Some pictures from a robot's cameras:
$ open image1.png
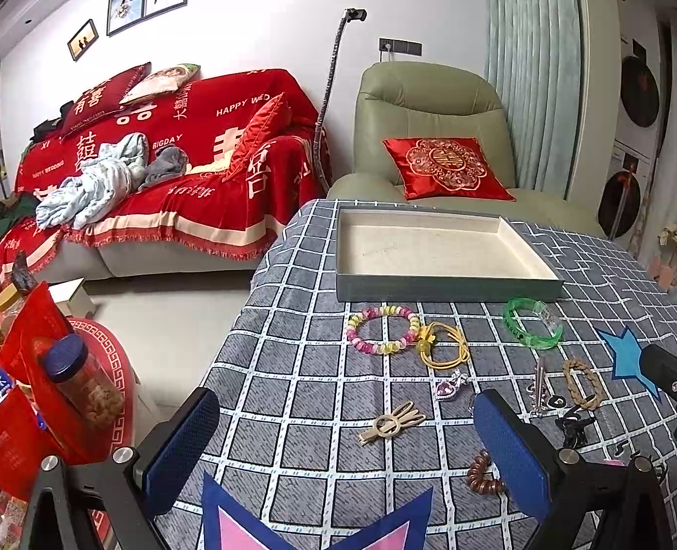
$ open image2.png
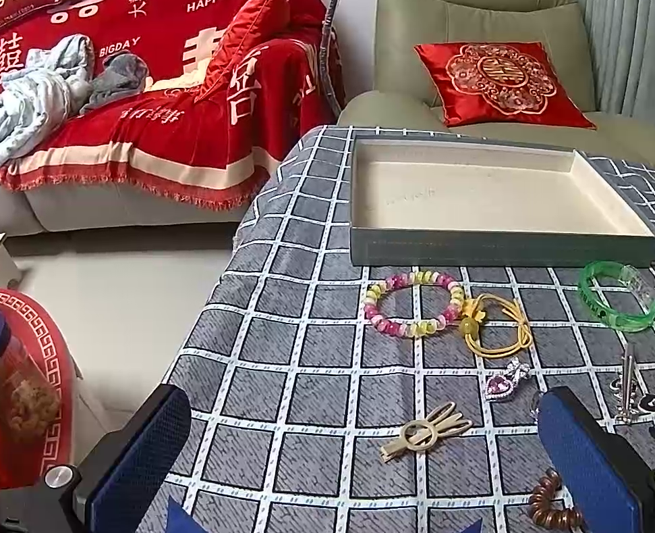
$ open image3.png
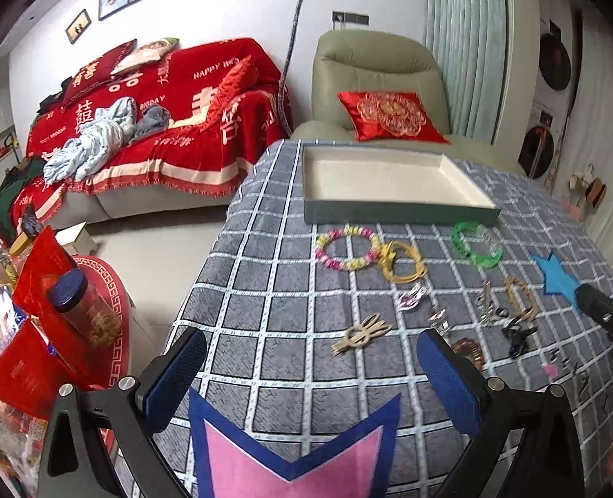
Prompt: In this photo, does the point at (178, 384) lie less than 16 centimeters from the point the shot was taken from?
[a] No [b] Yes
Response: b

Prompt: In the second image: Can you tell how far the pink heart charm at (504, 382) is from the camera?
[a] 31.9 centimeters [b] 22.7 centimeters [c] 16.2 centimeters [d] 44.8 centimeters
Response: b

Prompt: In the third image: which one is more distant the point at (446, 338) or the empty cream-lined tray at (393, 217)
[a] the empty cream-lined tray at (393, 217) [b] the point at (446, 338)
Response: a

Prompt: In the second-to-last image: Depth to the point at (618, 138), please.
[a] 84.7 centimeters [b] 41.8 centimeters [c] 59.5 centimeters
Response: a

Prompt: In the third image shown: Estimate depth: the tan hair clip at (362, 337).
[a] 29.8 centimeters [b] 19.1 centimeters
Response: b

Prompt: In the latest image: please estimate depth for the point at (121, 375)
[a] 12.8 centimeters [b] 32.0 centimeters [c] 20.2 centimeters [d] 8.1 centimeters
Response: b

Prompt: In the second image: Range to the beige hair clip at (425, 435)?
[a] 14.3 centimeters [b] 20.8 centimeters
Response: b

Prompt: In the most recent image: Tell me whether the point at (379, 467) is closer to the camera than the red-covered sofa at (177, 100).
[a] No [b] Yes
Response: b

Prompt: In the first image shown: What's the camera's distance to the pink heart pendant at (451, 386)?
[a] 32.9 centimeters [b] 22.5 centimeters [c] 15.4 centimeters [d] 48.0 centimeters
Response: b

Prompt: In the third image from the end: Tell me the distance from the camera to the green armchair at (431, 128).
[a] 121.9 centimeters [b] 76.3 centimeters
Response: a

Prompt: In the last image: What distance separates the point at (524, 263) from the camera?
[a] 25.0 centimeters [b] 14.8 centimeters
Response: a

